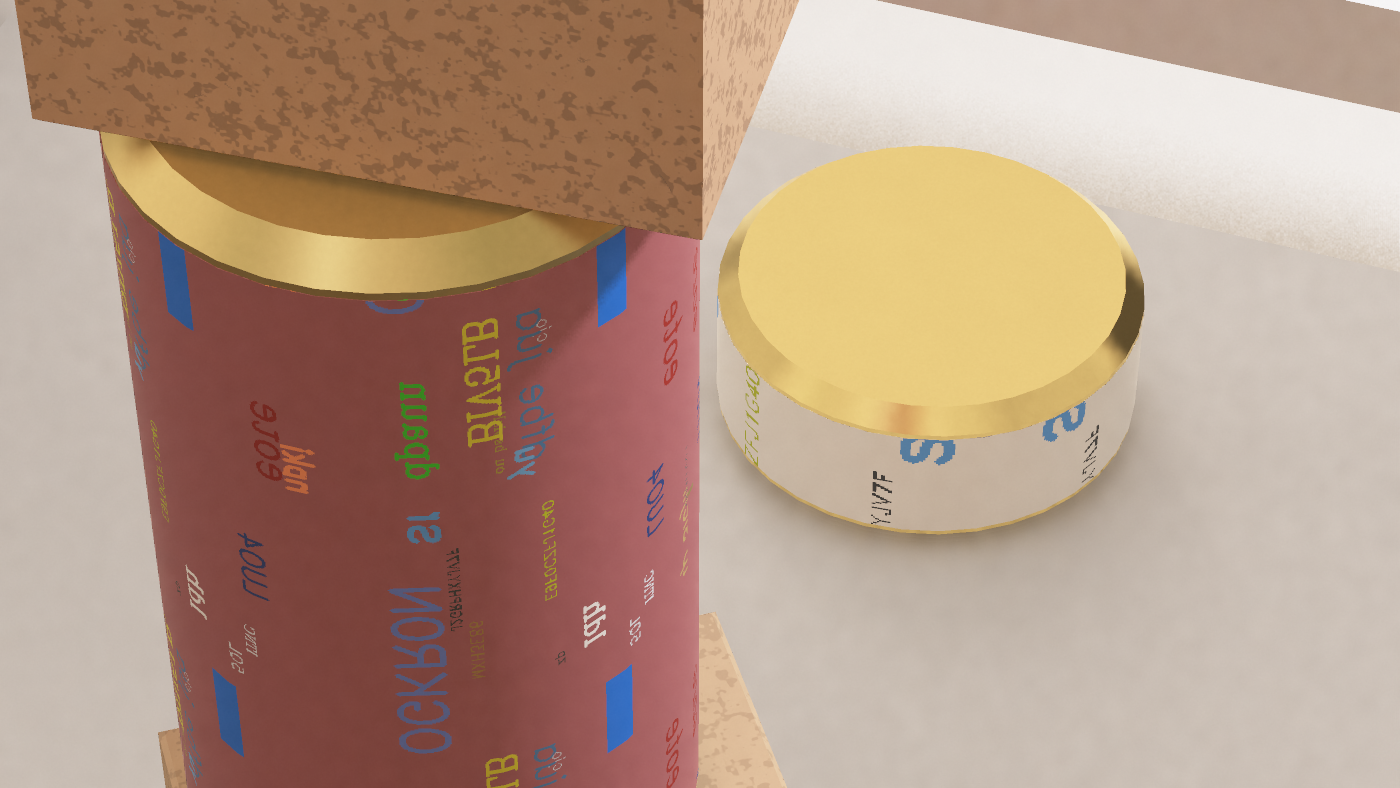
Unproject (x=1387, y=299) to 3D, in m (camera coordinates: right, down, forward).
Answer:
(0.144, -0.020, 0.838)

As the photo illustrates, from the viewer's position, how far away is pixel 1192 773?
29.28 inches

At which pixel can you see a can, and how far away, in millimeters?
(928, 339), 777 millimeters

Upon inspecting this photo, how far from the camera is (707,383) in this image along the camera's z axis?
819mm

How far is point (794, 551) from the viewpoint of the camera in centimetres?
78.5

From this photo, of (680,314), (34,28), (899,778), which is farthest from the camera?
(899,778)

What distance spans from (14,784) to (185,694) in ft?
0.876

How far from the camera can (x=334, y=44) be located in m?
0.409

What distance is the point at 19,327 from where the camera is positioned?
2.725 feet

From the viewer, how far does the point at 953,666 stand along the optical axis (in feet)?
2.503

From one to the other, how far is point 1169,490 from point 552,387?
383 millimetres

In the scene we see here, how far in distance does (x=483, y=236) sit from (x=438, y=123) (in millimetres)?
13

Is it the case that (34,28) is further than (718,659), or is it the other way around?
(718,659)

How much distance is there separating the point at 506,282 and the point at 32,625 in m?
0.374

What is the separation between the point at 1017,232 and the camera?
80.0 centimetres

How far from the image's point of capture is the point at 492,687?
459mm

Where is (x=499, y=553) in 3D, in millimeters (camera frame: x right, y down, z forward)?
(-22, 18, 444)

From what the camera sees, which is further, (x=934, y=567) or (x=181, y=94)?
(x=934, y=567)
